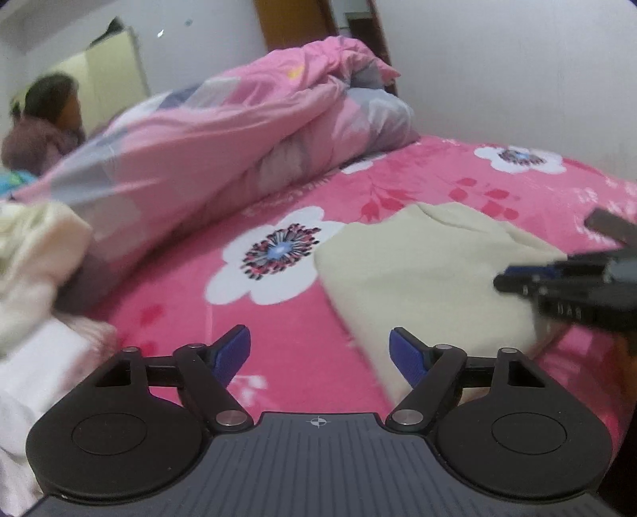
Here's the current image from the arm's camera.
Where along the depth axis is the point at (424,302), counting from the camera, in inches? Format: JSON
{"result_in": 9.5}
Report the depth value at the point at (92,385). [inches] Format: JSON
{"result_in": 2.5}
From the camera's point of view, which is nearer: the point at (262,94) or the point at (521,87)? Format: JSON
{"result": "point at (262,94)"}
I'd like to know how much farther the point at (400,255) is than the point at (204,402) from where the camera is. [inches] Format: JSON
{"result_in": 8.8}
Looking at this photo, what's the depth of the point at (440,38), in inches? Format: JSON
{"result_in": 49.7}
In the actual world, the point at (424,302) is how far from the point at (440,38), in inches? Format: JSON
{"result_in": 70.4}
